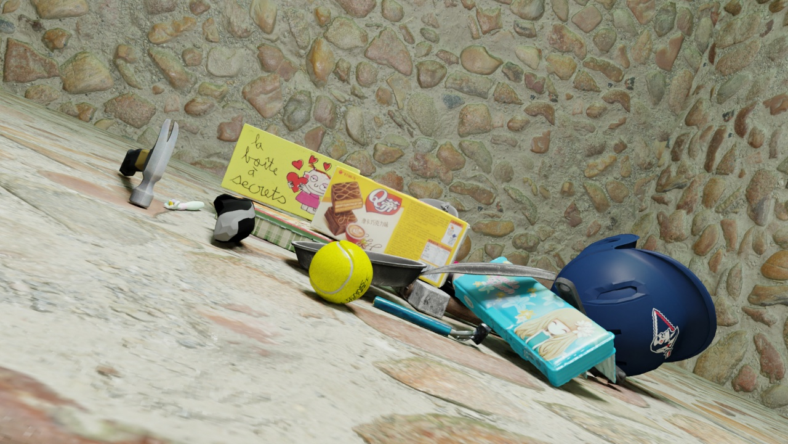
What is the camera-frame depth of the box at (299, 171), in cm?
101.8
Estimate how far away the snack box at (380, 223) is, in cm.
89.8
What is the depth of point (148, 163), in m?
0.83
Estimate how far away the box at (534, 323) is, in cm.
75.8
